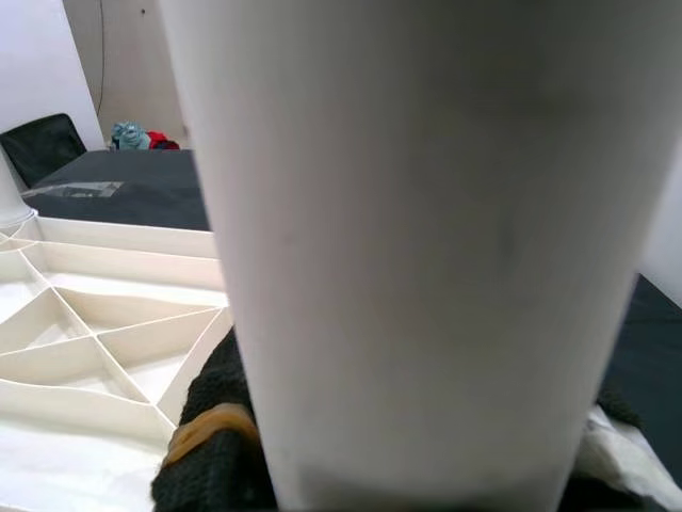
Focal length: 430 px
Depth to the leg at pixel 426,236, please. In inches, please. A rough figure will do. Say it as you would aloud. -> two inches
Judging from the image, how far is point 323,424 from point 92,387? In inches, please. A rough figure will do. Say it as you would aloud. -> ten inches
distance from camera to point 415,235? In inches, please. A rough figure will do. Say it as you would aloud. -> two inches
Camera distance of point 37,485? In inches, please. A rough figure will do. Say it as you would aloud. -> eight inches
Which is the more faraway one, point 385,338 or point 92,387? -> point 92,387
